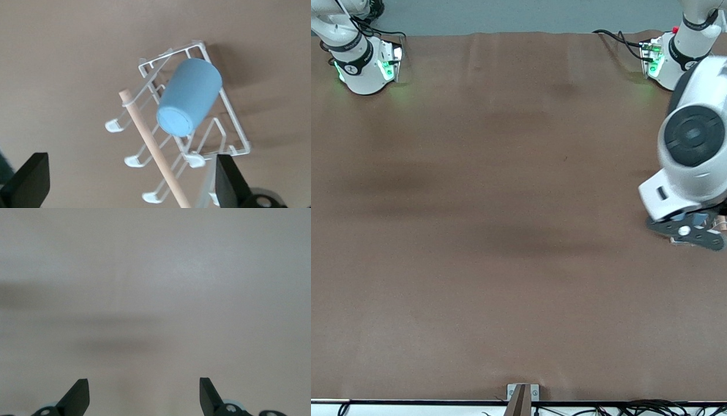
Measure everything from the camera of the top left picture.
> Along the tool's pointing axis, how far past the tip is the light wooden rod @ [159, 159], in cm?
~21.9 cm.
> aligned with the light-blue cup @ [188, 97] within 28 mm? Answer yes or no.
No.
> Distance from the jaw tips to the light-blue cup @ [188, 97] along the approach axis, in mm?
~212 mm.
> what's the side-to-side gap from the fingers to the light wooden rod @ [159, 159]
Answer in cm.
2.2 cm right.
